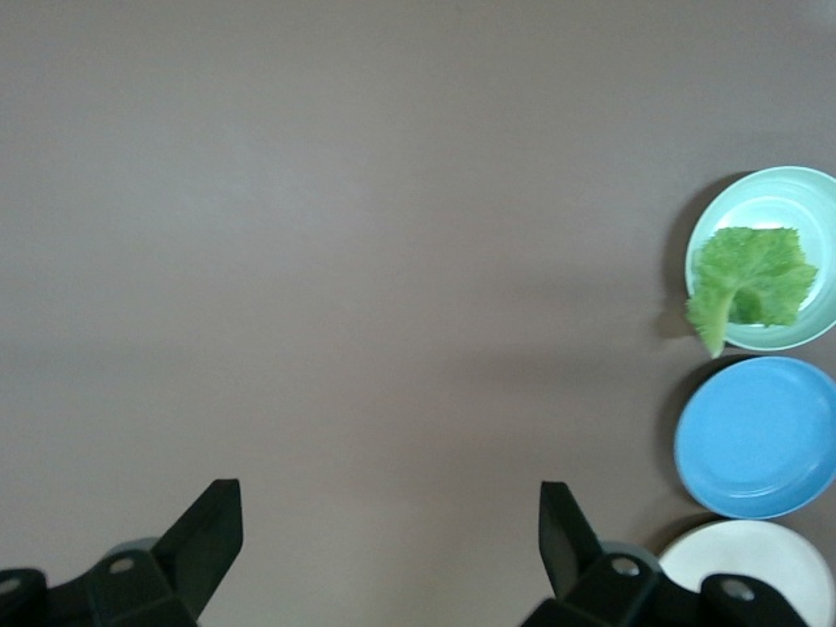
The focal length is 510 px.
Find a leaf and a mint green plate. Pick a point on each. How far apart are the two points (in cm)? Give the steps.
Leaf: pixel (753, 273), depth ≈ 55.3 cm
Mint green plate: pixel (793, 196), depth ≈ 54.9 cm
Difference in the image plane ≈ 9.4 cm
Depth difference = 55.3 - 54.9 = 0.4 cm
Distance = sqrt(difference in the image plane^2 + depth difference^2) = sqrt(9.4^2 + 0.4^2) = 9.4 cm
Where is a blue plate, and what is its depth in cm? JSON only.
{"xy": [755, 431], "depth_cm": 59.7}
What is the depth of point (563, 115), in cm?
54.5
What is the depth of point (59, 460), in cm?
60.6
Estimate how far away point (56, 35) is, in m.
0.530
